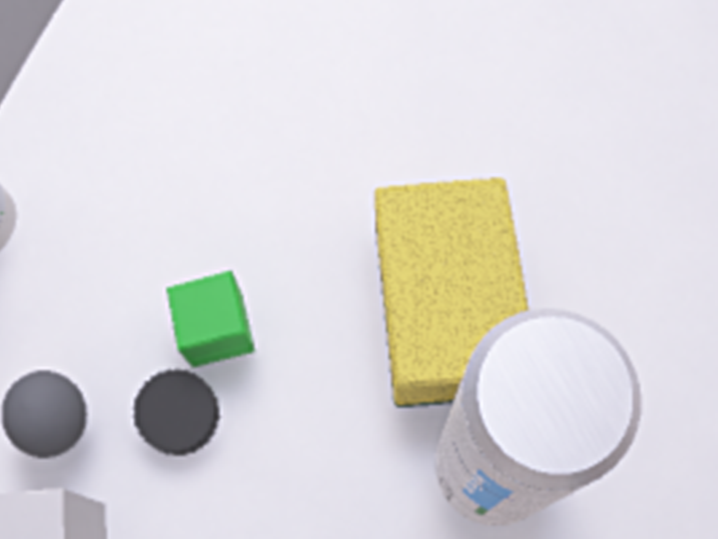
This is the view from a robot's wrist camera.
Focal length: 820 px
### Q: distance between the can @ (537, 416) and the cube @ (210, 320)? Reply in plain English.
Around 16.9 centimeters.

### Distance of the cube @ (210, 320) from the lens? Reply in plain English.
Approximately 34.3 centimeters.

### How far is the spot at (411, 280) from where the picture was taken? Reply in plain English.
Roughly 33.8 centimeters from the viewpoint.

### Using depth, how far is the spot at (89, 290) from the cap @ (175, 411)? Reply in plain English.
About 8.2 centimeters.

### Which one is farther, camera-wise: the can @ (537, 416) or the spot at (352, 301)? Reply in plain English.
The spot at (352, 301) sits farther back.

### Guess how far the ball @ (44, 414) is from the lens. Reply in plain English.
About 32.2 centimeters from the camera.

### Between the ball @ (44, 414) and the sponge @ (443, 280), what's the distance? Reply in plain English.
Looks like 17.7 centimeters.

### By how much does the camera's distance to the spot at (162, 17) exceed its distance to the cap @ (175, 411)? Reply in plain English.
The spot at (162, 17) is farther by 10.1 centimeters.

